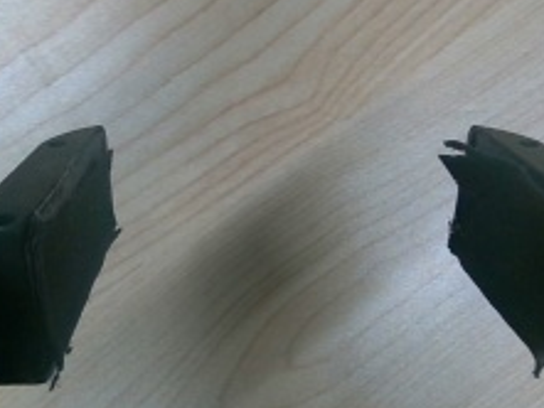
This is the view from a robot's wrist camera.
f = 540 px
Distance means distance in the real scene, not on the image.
1. Give an estimate of the distance between the point at (x=508, y=399) and the point at (x=345, y=47).
0.105 metres
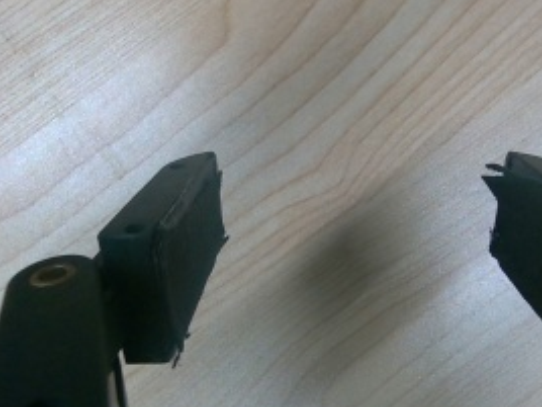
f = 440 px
2. Give an estimate of the distance between the point at (x=209, y=258) and the point at (x=371, y=53).
0.090 metres
